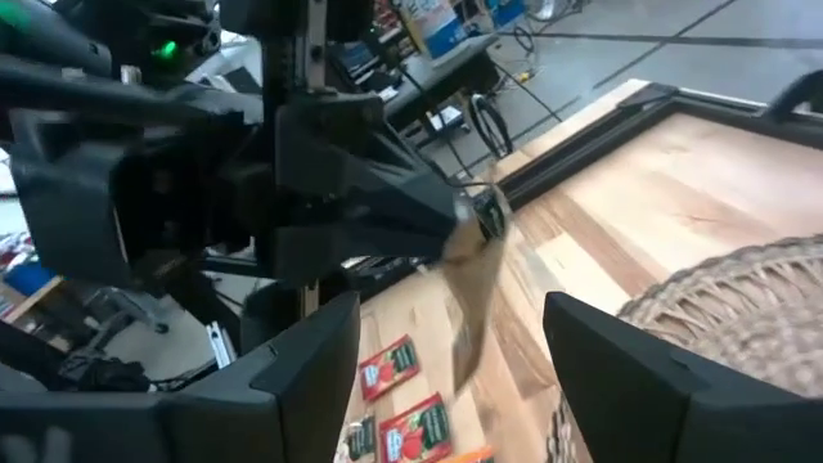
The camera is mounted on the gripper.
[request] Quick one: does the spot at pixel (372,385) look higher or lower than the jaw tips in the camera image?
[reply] lower
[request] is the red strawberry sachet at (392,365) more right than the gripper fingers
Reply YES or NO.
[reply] NO
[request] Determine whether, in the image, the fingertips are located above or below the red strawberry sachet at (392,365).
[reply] above
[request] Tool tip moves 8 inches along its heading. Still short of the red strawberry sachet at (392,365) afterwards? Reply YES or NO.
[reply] YES
